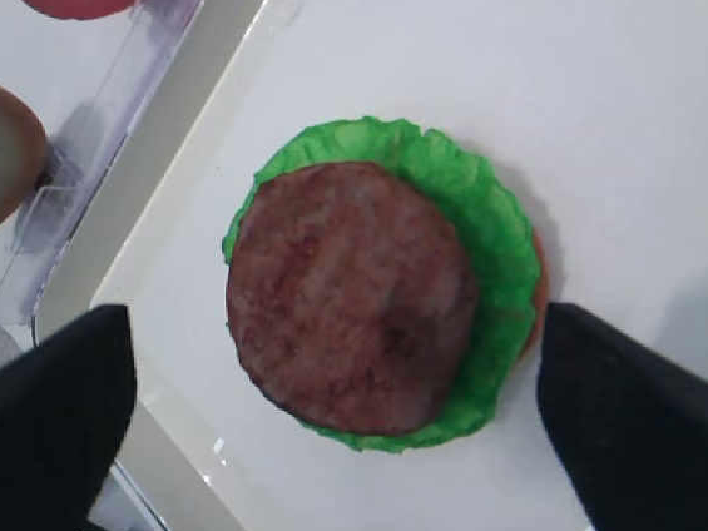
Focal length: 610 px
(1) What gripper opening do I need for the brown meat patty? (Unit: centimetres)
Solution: Approximately 8.4 centimeters.
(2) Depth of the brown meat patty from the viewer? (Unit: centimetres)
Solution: Approximately 19.0 centimeters.
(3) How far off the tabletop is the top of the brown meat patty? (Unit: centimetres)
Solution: Approximately 4.9 centimeters.
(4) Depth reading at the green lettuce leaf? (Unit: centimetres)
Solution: Approximately 19.5 centimeters.
